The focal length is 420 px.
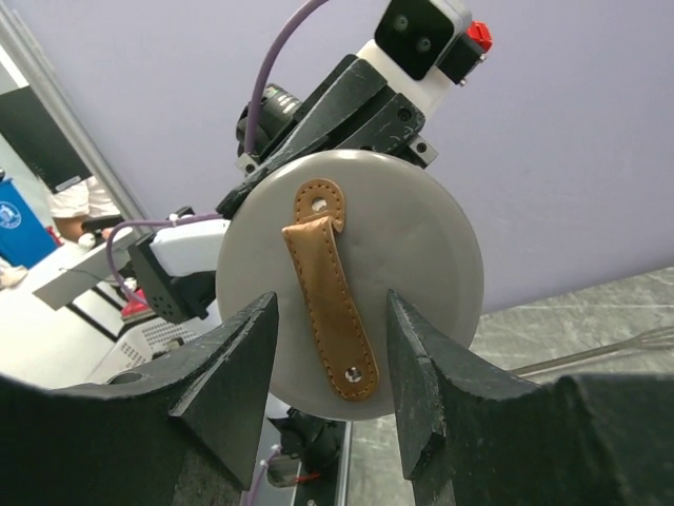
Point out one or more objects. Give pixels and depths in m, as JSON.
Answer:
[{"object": "tan leather strap", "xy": [329, 285], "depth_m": 0.150}]

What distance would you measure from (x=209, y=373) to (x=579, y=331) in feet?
2.503

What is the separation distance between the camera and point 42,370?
1.926 meters

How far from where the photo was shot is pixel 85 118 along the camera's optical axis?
2.424 feet

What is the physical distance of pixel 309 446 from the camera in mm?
619

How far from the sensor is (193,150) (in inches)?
29.51

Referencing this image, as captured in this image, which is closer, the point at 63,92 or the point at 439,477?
the point at 439,477

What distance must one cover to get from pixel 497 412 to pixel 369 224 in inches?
4.33

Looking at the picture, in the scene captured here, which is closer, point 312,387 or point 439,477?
point 439,477

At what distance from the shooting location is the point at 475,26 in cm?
23.4

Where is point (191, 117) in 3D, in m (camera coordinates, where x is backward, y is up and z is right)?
(-0.720, 0.232, -0.268)

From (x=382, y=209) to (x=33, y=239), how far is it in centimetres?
282.5

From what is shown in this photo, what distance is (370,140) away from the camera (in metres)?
0.213

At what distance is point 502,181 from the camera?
0.730 meters

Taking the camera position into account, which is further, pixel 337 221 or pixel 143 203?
pixel 143 203

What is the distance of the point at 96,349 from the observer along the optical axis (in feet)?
6.487

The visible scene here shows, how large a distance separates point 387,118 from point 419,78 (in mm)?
40

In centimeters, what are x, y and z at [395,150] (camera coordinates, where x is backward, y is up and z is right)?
(-21.9, 5.3, 2.7)
